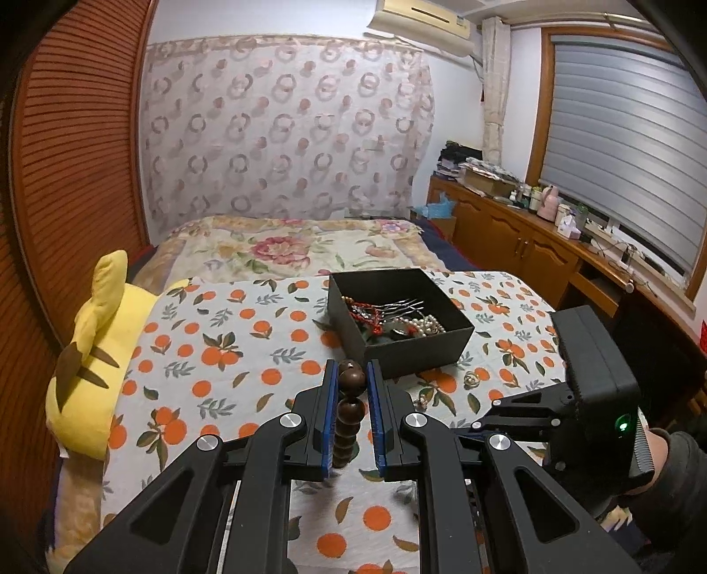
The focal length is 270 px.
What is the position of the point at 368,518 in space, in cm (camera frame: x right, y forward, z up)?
(1.1, 15.5, -16.3)

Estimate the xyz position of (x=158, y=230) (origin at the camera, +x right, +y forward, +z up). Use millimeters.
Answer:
(-1588, 1745, 572)

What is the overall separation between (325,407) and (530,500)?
74mm

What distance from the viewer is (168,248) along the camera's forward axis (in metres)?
0.929

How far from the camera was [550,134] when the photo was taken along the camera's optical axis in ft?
4.396

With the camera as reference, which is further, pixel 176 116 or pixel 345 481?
pixel 176 116

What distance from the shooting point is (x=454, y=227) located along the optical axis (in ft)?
6.402

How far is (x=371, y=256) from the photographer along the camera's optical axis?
46.08 inches

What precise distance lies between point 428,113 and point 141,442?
8.160 feet

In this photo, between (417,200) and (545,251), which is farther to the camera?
(417,200)

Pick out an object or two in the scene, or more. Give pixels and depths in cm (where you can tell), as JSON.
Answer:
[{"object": "black box", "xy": [399, 349], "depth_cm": 24.5}, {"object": "yellow plush toy", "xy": [95, 353]}, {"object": "floral bed cover", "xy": [283, 247], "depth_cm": 116.1}, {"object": "brown wooden bead bracelet", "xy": [349, 409]}]

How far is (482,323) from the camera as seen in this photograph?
37.3 cm

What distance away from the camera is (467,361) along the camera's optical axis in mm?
307

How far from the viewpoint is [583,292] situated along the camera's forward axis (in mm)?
1019

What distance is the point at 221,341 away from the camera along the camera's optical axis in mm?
286

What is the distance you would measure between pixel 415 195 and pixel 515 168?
93.7 cm

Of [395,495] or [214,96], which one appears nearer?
[395,495]

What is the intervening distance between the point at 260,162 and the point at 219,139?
0.375 m
